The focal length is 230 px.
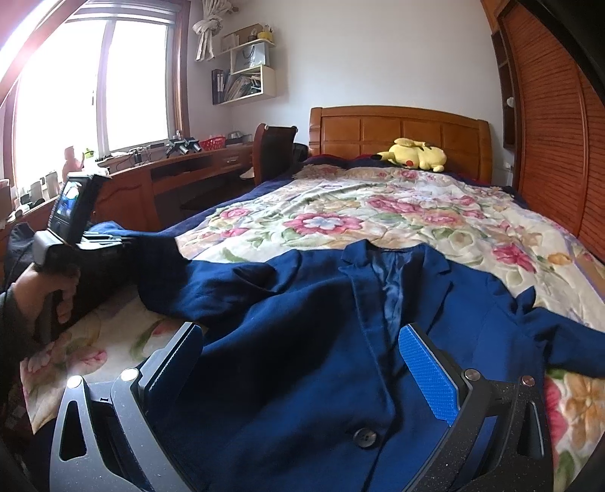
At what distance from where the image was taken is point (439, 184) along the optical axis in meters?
1.09

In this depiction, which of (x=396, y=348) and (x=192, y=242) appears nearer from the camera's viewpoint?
(x=396, y=348)

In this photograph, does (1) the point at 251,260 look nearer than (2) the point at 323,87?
Yes

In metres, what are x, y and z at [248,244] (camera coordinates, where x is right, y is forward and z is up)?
(-0.120, 0.515, 0.030)

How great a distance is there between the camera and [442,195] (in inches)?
38.57

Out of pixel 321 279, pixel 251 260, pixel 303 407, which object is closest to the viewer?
pixel 303 407

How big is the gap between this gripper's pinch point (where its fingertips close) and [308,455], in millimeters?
117

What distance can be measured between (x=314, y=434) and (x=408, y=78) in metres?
1.99

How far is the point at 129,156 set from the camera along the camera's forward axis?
3.509 feet

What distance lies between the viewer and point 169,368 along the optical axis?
0.07 metres

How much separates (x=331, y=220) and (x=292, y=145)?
1.03m

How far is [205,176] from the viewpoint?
1365mm

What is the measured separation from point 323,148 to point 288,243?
1403mm

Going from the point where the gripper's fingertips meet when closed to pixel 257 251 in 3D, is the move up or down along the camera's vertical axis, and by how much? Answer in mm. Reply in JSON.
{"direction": "up", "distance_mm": 50}

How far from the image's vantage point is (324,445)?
0.14 metres

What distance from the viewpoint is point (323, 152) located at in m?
1.66

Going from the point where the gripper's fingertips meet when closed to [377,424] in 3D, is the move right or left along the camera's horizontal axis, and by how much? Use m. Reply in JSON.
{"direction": "right", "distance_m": 0.062}

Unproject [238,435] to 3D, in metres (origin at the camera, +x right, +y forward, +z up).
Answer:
(-0.053, 0.149, -0.148)

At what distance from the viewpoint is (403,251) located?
0.42 m

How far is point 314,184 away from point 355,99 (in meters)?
0.98

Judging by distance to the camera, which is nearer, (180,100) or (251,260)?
(251,260)

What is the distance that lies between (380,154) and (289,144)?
58.3 cm

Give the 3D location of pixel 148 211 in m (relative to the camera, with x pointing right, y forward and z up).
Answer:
(-0.780, 0.984, 0.235)

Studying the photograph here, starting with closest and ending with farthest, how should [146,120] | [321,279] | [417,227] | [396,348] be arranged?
[396,348], [321,279], [417,227], [146,120]

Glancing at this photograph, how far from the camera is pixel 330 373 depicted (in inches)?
8.16

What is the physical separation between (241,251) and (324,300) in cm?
26.5

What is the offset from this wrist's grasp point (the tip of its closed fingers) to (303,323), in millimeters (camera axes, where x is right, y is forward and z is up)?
(1, 120, -35)
